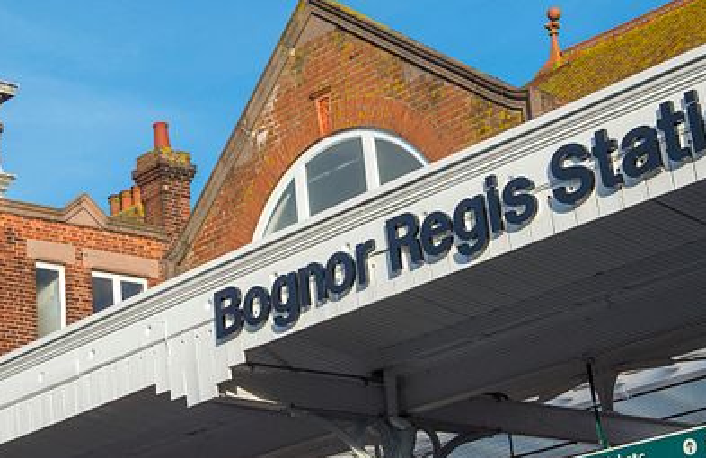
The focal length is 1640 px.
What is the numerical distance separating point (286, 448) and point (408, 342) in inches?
111

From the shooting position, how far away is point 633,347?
11.4m

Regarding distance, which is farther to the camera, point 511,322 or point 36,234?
point 36,234

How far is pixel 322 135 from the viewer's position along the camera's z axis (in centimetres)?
1839

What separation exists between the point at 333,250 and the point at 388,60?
7888 millimetres

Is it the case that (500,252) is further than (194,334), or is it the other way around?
(194,334)

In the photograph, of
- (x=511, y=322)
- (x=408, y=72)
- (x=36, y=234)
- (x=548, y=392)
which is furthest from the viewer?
(x=36, y=234)

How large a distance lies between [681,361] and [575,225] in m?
3.80

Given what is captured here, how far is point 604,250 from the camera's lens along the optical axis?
9.27 meters

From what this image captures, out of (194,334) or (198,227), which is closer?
(194,334)

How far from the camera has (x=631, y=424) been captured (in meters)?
12.1

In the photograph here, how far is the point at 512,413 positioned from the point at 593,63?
31.7 ft

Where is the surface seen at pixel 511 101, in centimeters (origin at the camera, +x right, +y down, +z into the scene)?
(158, -128, 1658)

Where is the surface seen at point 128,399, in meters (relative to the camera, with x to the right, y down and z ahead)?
(-1.58, 1.20, 11.53)

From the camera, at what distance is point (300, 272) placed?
33.8 ft

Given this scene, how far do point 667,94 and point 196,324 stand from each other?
386cm

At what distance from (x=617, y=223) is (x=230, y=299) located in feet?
9.57

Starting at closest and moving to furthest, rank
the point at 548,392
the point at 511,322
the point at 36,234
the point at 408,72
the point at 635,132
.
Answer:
the point at 635,132 → the point at 511,322 → the point at 548,392 → the point at 408,72 → the point at 36,234

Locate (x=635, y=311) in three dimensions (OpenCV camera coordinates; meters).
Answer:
(1.78, 0.52, 10.63)

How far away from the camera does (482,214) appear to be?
9.25m

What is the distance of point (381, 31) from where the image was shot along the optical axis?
17.9 meters

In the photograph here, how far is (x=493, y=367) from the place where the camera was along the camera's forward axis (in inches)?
443

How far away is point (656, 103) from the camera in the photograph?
8.48m
